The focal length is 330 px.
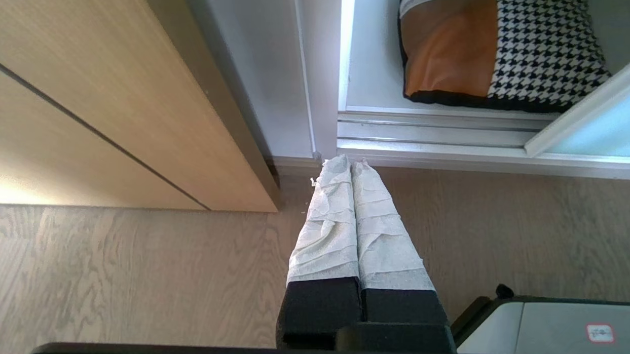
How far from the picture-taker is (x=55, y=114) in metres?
0.333

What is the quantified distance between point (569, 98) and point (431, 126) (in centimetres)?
25.1

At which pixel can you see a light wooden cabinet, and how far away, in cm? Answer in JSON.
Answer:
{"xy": [93, 97], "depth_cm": 30.2}

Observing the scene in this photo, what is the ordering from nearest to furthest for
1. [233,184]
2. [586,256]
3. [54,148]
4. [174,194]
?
[54,148], [233,184], [174,194], [586,256]

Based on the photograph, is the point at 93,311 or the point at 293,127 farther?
the point at 93,311

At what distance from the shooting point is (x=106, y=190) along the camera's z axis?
1.919 feet

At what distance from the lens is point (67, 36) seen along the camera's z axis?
230mm

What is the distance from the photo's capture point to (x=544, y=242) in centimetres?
68.8

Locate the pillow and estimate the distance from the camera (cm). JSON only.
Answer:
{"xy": [487, 52], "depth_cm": 61.7}

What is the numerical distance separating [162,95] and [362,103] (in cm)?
50.3

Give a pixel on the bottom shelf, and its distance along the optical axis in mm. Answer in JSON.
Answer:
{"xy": [371, 72], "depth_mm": 756}

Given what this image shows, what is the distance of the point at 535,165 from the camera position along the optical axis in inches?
27.66

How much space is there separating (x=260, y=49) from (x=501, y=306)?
440 mm

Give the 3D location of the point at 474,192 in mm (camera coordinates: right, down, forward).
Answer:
(355, 34, 730)

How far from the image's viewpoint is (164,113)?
32.0cm

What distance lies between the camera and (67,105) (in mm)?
318

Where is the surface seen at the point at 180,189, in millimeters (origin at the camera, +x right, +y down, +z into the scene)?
(-230, 22, 568)

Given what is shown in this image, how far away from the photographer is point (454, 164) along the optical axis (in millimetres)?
727

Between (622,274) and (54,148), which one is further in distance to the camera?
(622,274)

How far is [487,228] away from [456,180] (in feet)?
0.395
